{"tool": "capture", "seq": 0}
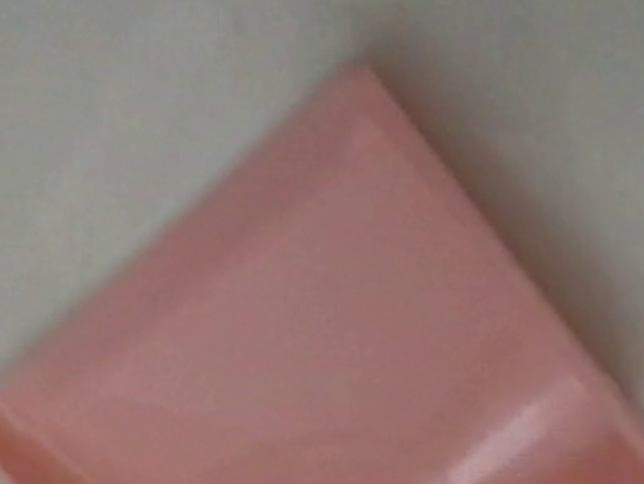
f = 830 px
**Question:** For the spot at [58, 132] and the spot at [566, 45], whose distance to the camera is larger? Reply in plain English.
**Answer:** The spot at [58, 132] lies farther out.

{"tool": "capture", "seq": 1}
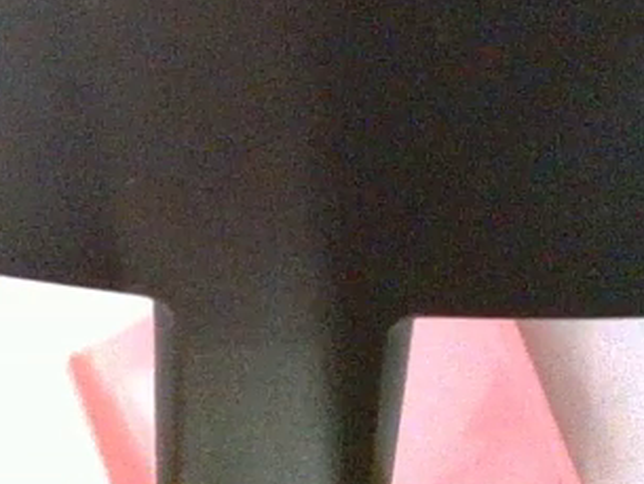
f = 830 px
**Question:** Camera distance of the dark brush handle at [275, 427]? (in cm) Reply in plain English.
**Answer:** 6.6 cm or so.

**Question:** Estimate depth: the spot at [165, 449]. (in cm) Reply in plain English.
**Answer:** Approximately 6.9 cm.

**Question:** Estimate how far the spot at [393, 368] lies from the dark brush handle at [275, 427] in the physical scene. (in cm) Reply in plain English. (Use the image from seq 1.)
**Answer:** They're about 1.0 cm apart.

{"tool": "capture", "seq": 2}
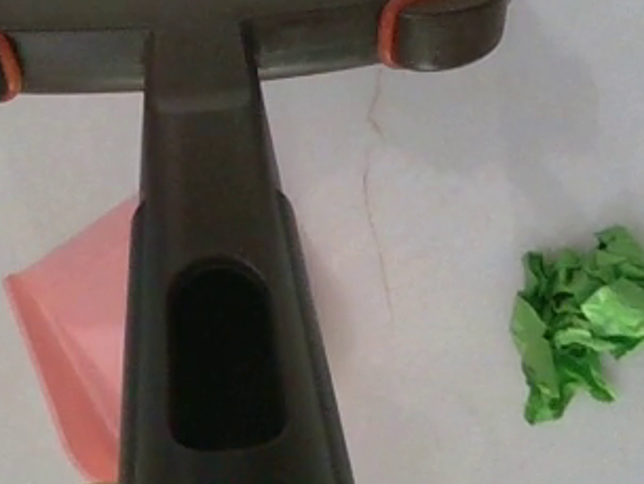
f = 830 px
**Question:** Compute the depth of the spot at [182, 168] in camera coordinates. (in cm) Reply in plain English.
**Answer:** 11.5 cm from the camera.

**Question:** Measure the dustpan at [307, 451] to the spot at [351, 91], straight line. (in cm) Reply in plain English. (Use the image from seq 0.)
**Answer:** Around 9.1 cm, point to point.

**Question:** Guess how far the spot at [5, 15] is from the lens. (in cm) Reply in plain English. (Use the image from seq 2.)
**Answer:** The depth is 14.4 cm.

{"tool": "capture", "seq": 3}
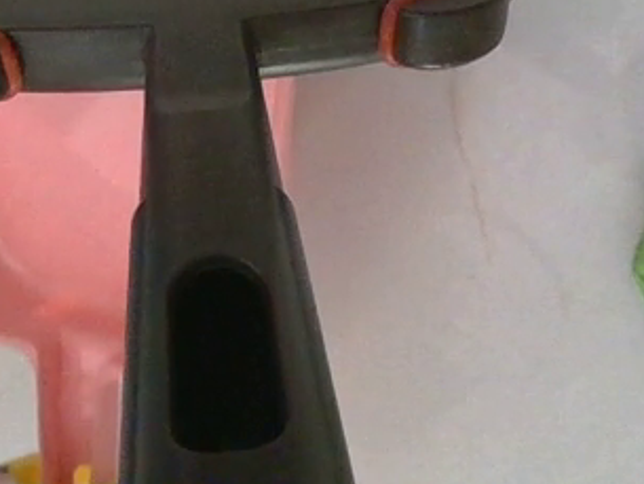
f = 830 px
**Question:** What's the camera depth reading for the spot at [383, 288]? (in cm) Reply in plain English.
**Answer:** It's 33.1 cm away.

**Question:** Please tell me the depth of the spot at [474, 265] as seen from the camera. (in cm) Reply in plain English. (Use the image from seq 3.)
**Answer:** Estimated at 31.4 cm.

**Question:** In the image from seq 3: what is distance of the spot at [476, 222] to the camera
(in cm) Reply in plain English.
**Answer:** I'd say 31.0 cm.

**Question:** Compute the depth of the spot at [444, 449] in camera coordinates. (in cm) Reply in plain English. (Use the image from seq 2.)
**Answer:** It's 34.4 cm away.

